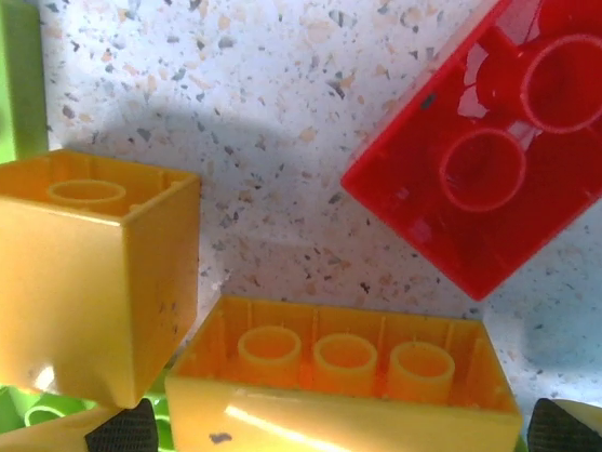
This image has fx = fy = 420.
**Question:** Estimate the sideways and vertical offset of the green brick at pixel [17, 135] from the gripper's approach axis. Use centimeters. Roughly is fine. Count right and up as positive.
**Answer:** (-6, 6)

